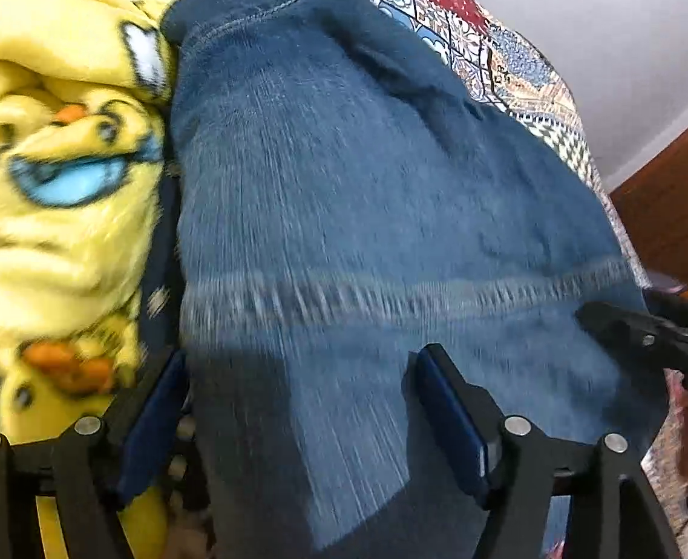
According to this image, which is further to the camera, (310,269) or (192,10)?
(192,10)

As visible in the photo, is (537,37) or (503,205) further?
(537,37)

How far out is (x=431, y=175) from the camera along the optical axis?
0.14 meters

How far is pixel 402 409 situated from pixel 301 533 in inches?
1.64

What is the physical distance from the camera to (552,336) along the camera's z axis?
0.14m

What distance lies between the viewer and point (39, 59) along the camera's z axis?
100 mm

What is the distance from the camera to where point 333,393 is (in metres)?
0.09

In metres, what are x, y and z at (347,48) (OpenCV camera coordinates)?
(0.003, -0.096, 0.135)

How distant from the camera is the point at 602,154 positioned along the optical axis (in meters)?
1.72

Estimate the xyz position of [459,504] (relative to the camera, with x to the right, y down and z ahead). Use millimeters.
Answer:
(32, 59, 81)

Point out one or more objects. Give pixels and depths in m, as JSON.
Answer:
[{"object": "bunched yellow fleece blanket", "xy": [0, 138], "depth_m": 0.098}]

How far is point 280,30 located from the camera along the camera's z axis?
0.410 ft

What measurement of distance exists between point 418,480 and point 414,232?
78mm

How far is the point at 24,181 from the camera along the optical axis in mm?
102

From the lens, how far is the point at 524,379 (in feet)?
0.40

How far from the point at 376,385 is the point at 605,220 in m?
0.16

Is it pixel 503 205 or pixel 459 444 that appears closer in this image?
pixel 459 444

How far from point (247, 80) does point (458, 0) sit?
49.6 cm
